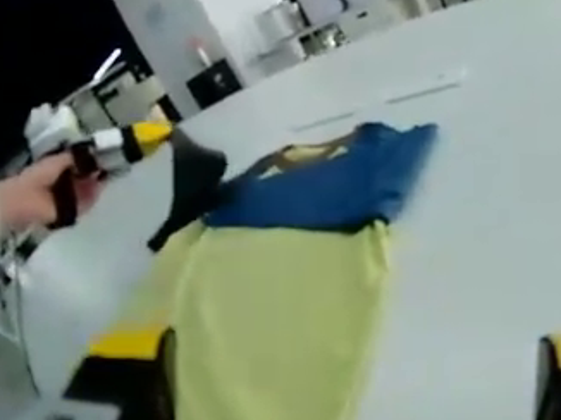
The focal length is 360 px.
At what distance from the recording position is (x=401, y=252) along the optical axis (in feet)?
0.836

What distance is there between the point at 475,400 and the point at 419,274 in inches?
4.11

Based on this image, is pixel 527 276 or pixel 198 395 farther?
pixel 198 395

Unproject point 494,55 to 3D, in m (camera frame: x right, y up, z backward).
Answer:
(0.306, 0.222, -0.423)

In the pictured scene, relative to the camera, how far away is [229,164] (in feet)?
2.158

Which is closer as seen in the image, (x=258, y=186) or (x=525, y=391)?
(x=525, y=391)

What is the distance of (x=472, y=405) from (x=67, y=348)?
0.539 m

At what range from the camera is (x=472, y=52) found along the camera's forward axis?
1.567 feet

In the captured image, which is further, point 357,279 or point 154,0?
point 154,0

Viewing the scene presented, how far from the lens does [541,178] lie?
0.720 feet

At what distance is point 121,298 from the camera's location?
460mm

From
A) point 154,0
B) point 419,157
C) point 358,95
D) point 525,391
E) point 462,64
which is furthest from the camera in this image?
point 154,0

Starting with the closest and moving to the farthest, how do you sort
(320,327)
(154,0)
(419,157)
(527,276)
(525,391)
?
(525,391), (527,276), (320,327), (419,157), (154,0)

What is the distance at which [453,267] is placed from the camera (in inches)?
8.46

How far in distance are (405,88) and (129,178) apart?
1.003m

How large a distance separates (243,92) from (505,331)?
128.3 centimetres

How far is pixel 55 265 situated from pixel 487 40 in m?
1.184

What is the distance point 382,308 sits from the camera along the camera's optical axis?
22.4 cm

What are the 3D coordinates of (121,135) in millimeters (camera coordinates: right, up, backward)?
(-202, 86, -416)

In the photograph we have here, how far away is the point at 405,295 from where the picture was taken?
22.2 centimetres

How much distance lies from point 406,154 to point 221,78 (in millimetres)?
2751

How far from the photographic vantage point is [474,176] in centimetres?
27.0

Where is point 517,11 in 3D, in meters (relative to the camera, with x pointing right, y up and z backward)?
(0.463, 0.396, -0.528)
